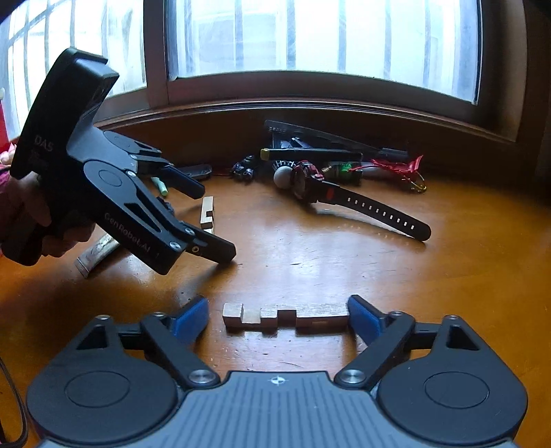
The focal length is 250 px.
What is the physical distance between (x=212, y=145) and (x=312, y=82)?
21.4 centimetres

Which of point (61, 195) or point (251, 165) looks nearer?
point (61, 195)

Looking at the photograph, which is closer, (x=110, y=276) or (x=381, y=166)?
(x=110, y=276)

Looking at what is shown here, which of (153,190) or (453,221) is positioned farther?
(153,190)

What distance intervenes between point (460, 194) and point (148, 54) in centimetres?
58.4

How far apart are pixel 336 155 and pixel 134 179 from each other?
24.5 cm

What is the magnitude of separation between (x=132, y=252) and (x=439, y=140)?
44.4cm

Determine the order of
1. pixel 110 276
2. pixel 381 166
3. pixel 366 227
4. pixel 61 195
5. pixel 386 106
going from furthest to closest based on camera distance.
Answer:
1. pixel 386 106
2. pixel 381 166
3. pixel 366 227
4. pixel 110 276
5. pixel 61 195

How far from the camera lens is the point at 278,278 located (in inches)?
7.41

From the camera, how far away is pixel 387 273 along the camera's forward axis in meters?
0.189

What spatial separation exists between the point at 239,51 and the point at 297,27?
144mm

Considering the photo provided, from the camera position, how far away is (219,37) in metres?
0.437

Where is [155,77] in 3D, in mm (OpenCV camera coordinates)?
(-225, -299, 362)

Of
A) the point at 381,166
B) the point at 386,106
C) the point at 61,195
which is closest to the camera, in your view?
the point at 61,195

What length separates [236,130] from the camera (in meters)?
0.340

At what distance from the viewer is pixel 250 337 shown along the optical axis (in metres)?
0.147

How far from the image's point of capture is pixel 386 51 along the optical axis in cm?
45.5

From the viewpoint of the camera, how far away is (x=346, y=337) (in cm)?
14.5

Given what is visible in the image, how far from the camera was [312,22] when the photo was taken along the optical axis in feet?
1.389

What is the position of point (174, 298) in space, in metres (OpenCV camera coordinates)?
(-0.074, 0.043, 0.170)

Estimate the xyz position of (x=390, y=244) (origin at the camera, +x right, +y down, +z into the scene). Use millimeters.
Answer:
(104, 4, 219)

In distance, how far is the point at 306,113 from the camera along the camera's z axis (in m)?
0.327

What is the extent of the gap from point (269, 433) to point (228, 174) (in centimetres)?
33.7
